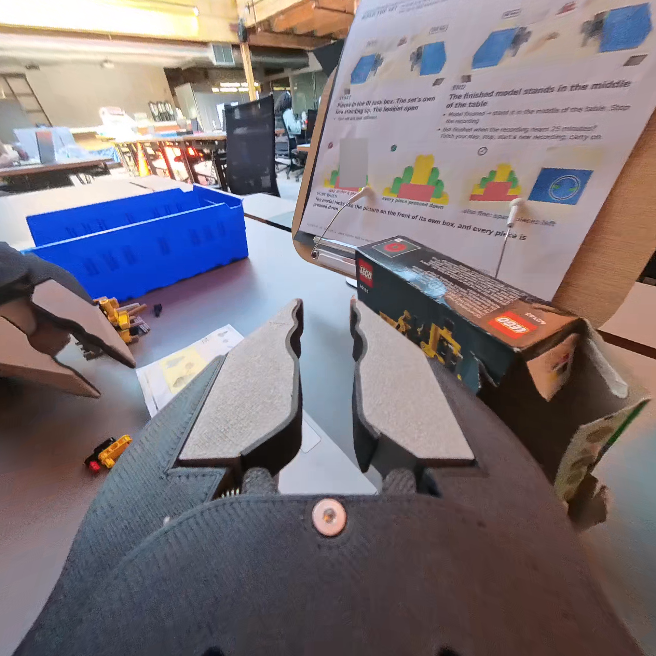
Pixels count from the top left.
the lego set box at pixel (458, 319) depth (from camera) (cm): 14.3
viewer distance to the blue bin at pixel (141, 241) (cm): 38.8
nearer the camera, the instruction sheet at pixel (479, 135) or pixel (435, 311): pixel (435, 311)
farther one between pixel (11, 542) and pixel (169, 338): pixel (169, 338)
which nearer pixel (573, 36) vs pixel (34, 593): pixel (34, 593)
